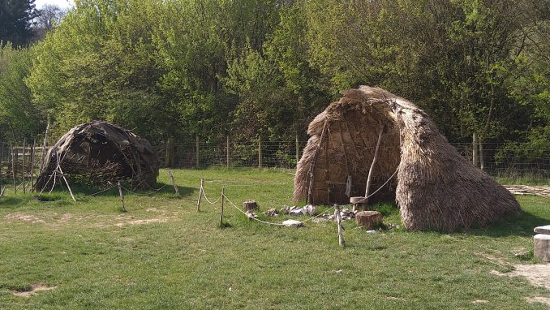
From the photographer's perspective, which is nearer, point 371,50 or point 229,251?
point 229,251

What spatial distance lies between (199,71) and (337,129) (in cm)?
1607

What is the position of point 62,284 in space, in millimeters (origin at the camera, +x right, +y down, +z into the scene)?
(-2742, 1672, 7181)

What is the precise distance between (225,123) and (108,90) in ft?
19.2

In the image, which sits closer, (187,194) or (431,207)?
(431,207)

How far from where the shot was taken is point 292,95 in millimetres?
24553

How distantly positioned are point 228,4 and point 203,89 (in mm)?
4294

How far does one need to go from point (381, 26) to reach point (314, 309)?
591 inches

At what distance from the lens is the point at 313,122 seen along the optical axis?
1323cm

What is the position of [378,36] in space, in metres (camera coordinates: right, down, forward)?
(3.54, -4.08, 19.49)

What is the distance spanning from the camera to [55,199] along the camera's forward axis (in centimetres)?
1510

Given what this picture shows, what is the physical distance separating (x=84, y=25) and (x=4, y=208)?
55.7 feet

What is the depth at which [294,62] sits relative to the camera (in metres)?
24.0

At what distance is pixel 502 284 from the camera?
699 centimetres

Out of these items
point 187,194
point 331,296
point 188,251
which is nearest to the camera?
point 331,296

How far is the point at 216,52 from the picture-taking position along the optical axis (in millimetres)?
27061

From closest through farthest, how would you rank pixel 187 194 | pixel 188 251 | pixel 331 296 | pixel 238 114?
pixel 331 296, pixel 188 251, pixel 187 194, pixel 238 114

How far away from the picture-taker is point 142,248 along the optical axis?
31.0 ft

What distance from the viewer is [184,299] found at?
6492 mm

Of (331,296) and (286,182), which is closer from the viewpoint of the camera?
(331,296)

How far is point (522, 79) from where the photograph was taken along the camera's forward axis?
17.0m

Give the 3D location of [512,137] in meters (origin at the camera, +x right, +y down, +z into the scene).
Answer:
(8.00, -0.59, 19.45)

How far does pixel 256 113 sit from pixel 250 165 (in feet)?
8.06
